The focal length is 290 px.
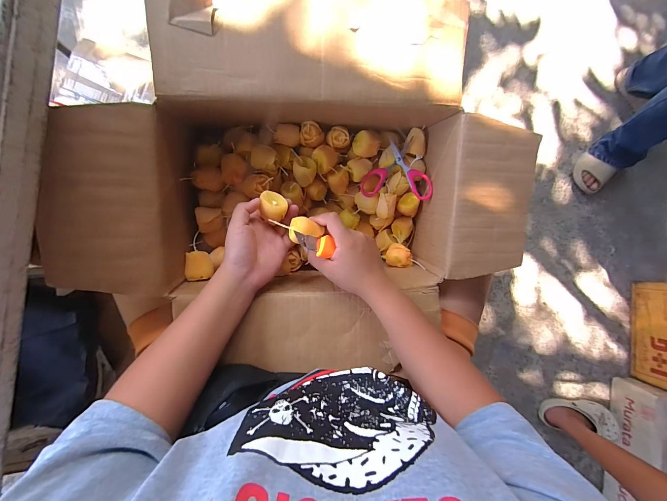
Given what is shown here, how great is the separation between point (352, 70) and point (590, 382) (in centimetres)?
135.5

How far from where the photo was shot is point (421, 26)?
344 mm

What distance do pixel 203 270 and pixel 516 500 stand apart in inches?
16.64

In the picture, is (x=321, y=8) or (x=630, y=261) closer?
(x=321, y=8)

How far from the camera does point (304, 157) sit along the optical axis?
0.459 metres

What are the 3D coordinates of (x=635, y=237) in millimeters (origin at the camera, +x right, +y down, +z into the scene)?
(1099, -47, 1069)

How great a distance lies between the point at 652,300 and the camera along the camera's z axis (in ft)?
3.282

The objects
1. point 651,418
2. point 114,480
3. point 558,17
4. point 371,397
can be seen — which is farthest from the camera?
point 558,17

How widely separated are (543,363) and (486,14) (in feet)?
4.094

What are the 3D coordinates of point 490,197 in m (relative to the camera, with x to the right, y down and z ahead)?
(0.216, -0.073, 0.403)

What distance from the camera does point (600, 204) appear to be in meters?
1.044

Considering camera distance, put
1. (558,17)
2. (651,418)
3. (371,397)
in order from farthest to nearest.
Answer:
(558,17) → (651,418) → (371,397)

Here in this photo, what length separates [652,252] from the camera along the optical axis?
3.548 feet

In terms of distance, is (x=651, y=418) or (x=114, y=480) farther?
(x=651, y=418)

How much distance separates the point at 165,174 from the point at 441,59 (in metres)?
0.363

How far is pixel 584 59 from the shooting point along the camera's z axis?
1050 millimetres

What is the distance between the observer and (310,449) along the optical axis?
237mm

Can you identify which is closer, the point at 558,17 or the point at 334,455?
the point at 334,455

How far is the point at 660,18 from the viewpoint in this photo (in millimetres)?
1033

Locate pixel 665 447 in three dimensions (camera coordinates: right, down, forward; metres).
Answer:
(1.047, 0.621, 0.927)

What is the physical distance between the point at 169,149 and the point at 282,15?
20.4cm

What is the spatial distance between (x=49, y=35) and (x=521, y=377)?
1372 millimetres

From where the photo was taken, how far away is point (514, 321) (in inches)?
41.10
